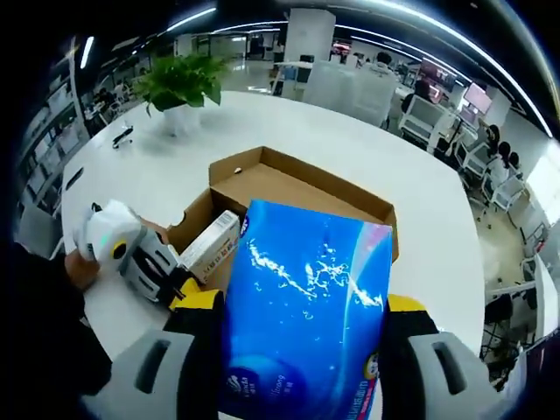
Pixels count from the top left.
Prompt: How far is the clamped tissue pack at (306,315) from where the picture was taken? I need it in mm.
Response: Roughly 80 mm

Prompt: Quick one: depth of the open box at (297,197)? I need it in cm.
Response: Roughly 33.6 cm

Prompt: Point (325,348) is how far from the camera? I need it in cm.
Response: Roughly 7.1 cm

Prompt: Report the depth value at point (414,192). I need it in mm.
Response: Roughly 490 mm

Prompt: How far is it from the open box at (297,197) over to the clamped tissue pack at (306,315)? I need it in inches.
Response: Roughly 10.6 in

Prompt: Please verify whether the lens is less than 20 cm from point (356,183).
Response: No

